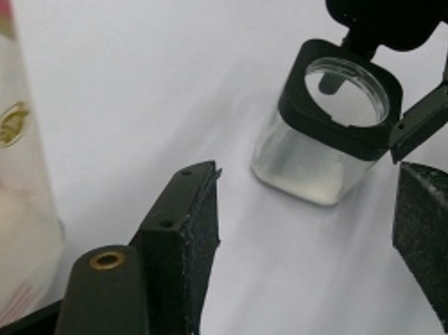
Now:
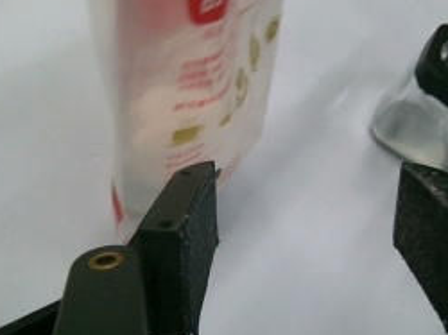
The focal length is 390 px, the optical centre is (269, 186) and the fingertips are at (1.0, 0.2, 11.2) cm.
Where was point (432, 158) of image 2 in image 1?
[326, 193]
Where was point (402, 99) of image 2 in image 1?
[274, 135]
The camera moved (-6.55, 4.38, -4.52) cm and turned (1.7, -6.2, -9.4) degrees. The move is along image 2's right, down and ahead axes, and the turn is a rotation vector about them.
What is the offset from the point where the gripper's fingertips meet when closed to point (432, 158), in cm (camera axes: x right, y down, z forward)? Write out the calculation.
Same point in image 1: (326, 193)
Lens distortion: small
Without the rotation = (326, 193) rotated by (-1.7, 6.2, 9.4) degrees = (367, 218)
Parallax in x = 367 - 432 = -65 px
Pixels from centre = 367 - 269 = 98 px
Depth = (focal length × move right - pixels from centre × move ahead) / parallax = (390 × (-6.55) - 98 × (-4.52)) / (-65) = (-2554.5 - (-442.96)) / (-65) = -2111.54 / (-65) = 32.5 cm
Right of the camera = (x - centre x) × depth / focal length = (432 - 269) × 32.5 / 390 = 13.6 cm
Down from the camera = (y - centre y) × depth / focal length = (158 - 186) × 32.5 / 390 = -2.3 cm
From the fingertips = (right, down, depth) - fingertips = (13.6, -2.3, 32.5) - (1.0, 0.2, 11.2) = (12.6, -2.5, 21.3) cm
Between the fingers? no
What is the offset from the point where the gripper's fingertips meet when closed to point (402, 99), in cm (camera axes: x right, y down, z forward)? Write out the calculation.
Same point in image 1: (274, 135)
Lens distortion: small
Without the rotation = (274, 135) rotated by (-1.7, 6.2, 9.4) degrees = (324, 151)
Parallax in x = 324 - 402 = -78 px
Pixels from centre = 324 - 269 = 55 px
Depth = (focal length × move right - pixels from centre × move ahead) / parallax = (390 × (-6.55) - 55 × (-4.52)) / (-78) = (-2554.5 - (-248.6)) / (-78) = -2305.9 / (-78) = 29.6 cm
Right of the camera = (x - centre x) × depth / focal length = (402 - 269) × 29.6 / 390 = 10.1 cm
Down from the camera = (y - centre y) × depth / focal length = (99 - 186) × 29.6 / 390 = -6.6 cm
From the fingertips = (right, down, depth) - fingertips = (10.1, -6.6, 29.6) - (1.0, 0.2, 11.2) = (9.1, -6.8, 18.4) cm
Between the fingers? no
